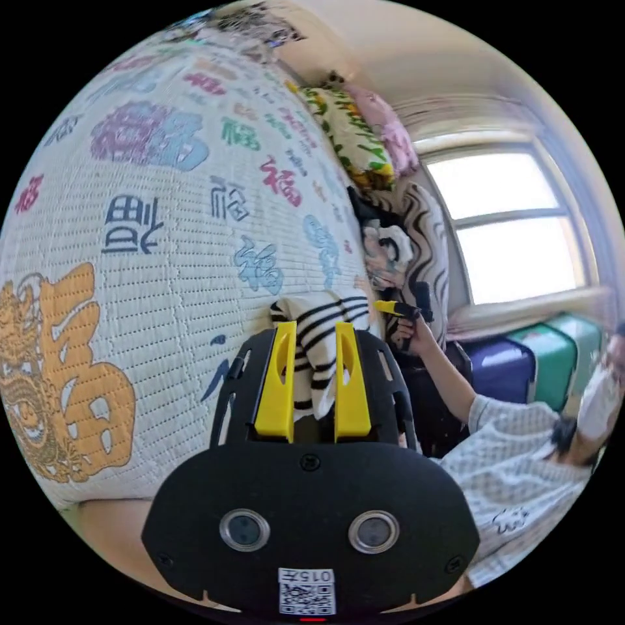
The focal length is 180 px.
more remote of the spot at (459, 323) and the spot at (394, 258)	the spot at (459, 323)
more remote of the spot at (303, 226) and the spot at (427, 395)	the spot at (427, 395)
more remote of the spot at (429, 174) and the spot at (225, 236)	the spot at (429, 174)
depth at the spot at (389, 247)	22in
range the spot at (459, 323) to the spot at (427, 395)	19in
